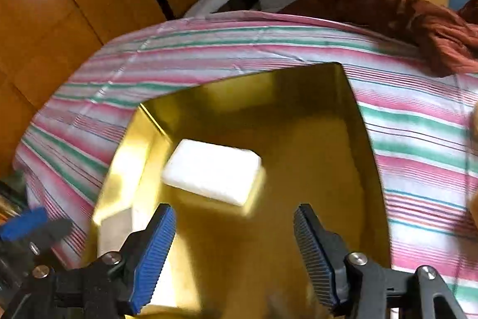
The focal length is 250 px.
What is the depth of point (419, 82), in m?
0.273
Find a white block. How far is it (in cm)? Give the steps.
Location: (222, 173)
Endpoints: (203, 196), (218, 145)
Span in pixels = √((218 - 203)² + (196 - 145)²) = 53 px
Physical span ≈ 6.1 cm
Depth = focal length · physical span / span in pixels = 250 · 6.1 / 53 = 28.8 cm
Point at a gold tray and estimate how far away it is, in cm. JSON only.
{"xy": [234, 287], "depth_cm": 20.6}
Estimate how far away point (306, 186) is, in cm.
24.6
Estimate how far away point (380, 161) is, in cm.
23.5
